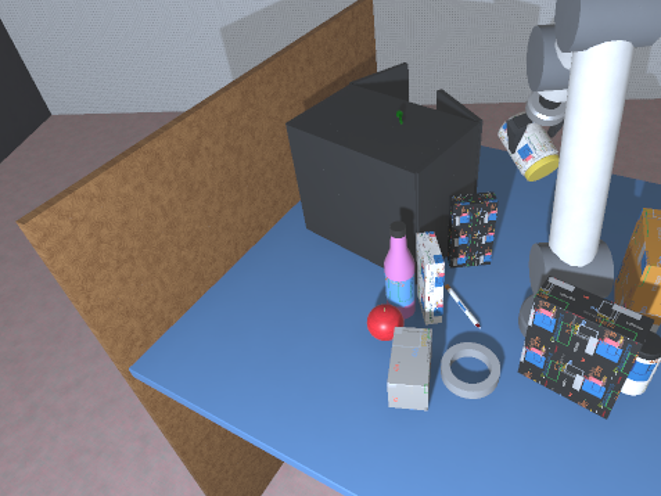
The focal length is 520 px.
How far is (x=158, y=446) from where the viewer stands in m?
1.938

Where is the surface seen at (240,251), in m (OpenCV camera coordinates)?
(-0.216, 0.008, 1.271)

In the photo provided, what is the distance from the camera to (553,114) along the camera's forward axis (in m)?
0.953

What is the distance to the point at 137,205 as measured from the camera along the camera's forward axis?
976 mm

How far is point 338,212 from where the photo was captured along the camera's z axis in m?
1.191

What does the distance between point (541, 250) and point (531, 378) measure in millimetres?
244

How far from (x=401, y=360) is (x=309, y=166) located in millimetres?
489

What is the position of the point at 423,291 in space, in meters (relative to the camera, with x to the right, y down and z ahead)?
(0.186, 0.087, 1.024)

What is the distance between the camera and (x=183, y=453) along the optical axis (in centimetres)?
131.6

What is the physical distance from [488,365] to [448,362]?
0.078 meters

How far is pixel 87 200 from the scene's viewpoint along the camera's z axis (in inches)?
34.95

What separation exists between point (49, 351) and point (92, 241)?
171.0 centimetres

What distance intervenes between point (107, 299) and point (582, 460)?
2.857ft

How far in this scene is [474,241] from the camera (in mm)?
1115

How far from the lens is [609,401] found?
83.0 cm

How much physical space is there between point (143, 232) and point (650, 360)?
3.022 feet

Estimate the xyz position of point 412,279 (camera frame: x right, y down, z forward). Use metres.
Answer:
(0.162, 0.061, 1.012)

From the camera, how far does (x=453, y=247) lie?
3.694 ft

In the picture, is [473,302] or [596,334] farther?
[473,302]
